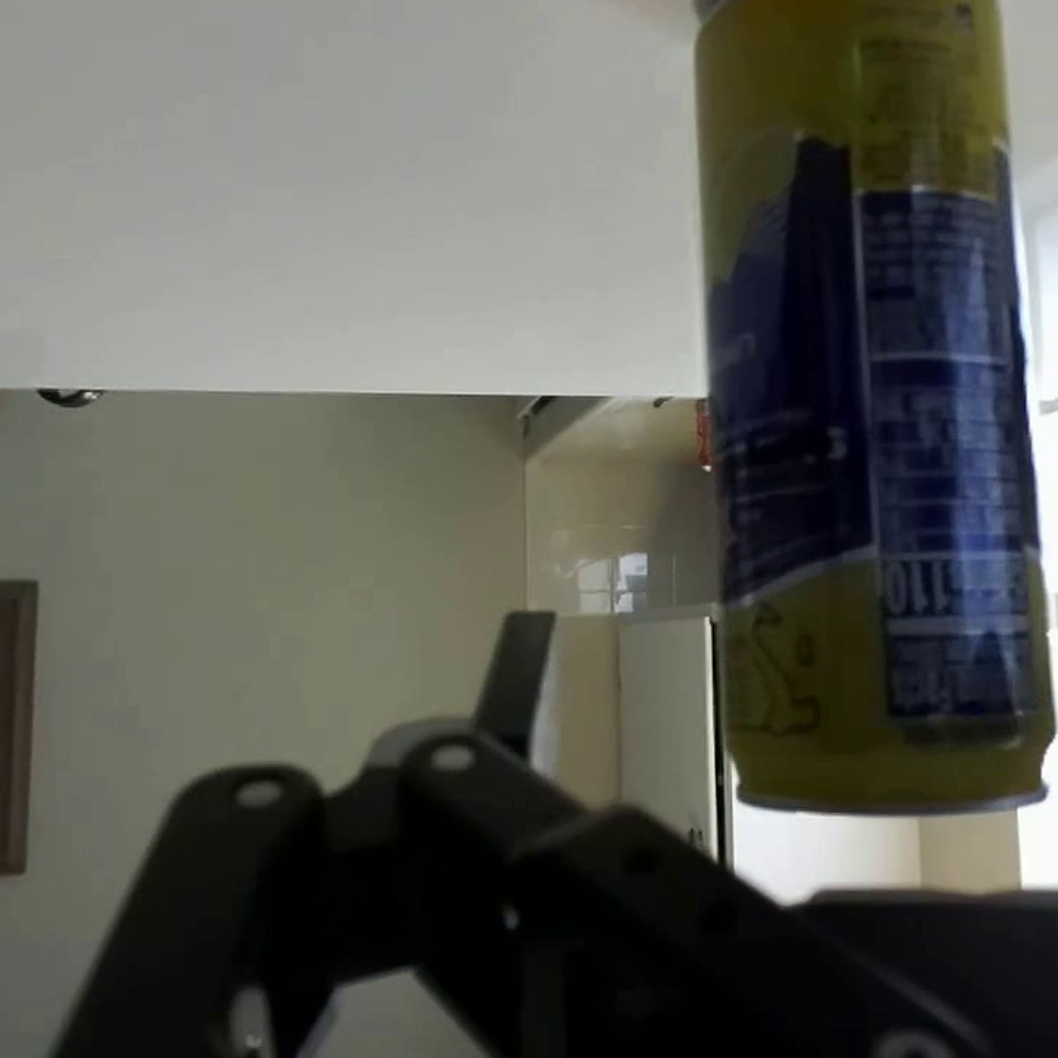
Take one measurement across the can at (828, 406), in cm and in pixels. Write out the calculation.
True span ≈ 5.3 cm
Opposite edges: (710, 412), (1027, 398)
Apparent span = √((1027 − 710)² + (412 − 398)²) = 317 px
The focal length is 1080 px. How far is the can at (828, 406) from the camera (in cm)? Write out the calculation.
Distance from the camera = focal length × true span / apparent span = 1080 × 5.3 / 317 = 18.1 cm
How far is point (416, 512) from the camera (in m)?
2.545
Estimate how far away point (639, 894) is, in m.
0.087
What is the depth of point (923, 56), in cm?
17.7
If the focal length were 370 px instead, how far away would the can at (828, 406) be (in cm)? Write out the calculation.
Distance from the camera = focal length × true span / apparent span = 370 × 5.3 / 317 = 6.2 cm
